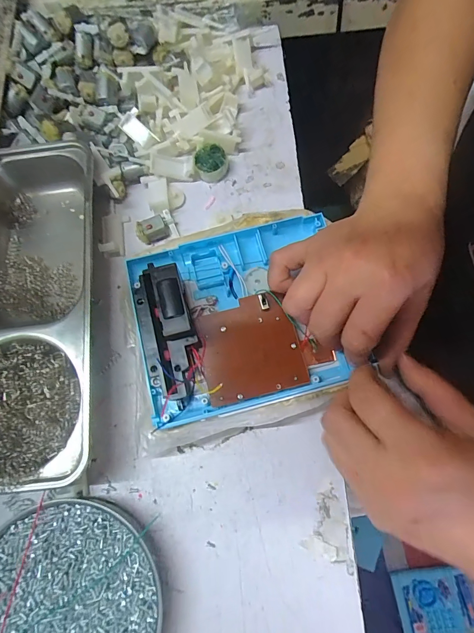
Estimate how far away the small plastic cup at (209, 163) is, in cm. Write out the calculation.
Edge pixels: (211, 144), (211, 183)
True span ≈ 3.8 cm
Apparent span = 183 - 144 = 39 px
Focal length ≈ 350 px
Depth = focal length × true span / apparent span = 350 × 3.8 / 39 = 34.1 cm
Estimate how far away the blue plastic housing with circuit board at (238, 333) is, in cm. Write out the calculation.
Edge pixels: (152, 414), (350, 368)
True span ≈ 14.9 cm
Apparent span = √((350 - 152)² + (414 - 368)²) = 203 px
Depth = focal length × true span / apparent span = 350 × 14.9 / 203 = 25.7 cm
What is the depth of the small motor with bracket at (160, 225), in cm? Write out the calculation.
Edge pixels: (137, 236), (174, 221)
True span ≈ 3.7 cm
Apparent span = √((174 - 137)² + (236 - 221)²) = 40 px
Depth = focal length × true span / apparent span = 350 × 3.7 / 40 = 32.4 cm
